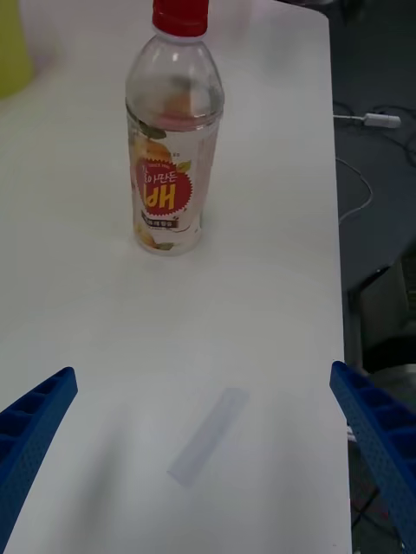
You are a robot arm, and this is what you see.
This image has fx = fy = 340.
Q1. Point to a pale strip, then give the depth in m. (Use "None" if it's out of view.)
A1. (209, 435), 0.255 m

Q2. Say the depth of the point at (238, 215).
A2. 0.377 m

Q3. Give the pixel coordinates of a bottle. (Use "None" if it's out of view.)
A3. (171, 138)

